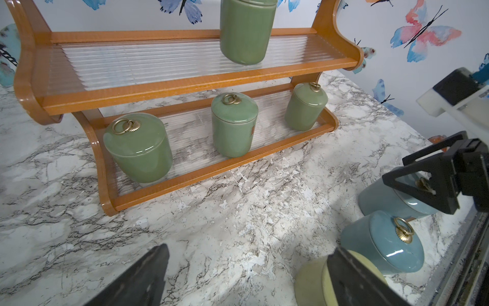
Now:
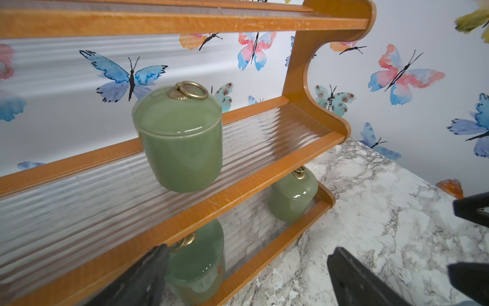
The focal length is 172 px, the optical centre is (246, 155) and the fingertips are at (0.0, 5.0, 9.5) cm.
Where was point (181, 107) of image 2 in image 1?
out of view
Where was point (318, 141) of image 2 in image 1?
[335, 60]
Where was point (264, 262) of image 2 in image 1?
[278, 147]
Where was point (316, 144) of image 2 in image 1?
[333, 61]
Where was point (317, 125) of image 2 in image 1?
[337, 53]
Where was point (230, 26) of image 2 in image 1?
out of view
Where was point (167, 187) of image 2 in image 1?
[225, 53]
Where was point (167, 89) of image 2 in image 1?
out of view
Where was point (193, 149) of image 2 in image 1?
[252, 20]
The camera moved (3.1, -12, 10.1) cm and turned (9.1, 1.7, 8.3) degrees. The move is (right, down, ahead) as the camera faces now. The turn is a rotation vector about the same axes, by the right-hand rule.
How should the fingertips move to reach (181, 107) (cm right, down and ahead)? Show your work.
Match in image 1: out of view, so can't triangulate
Depth: about 14.0 cm
Right of the camera: about -5.3 cm
Down from the camera: about -3.7 cm
Offset = (right, down, depth) - fingertips = (-5.3, -3.7, 14.0) - (0.0, 5.0, 9.5) = (-5.3, -8.7, 4.5) cm
Would the fingertips close on that exact spot? no
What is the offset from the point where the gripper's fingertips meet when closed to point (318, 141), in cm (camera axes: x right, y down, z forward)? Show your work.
Match in image 1: (335, 60)
Lens distortion: small, but non-square pixels can throw off triangulation
Depth: about 25.9 cm
Right of the camera: about 10.8 cm
Down from the camera: about -1.9 cm
Offset = (right, down, depth) - fingertips = (10.8, -1.9, 25.9) - (0.0, 5.0, 9.5) = (10.8, -6.9, 16.4) cm
Would the fingertips close on that exact spot? no
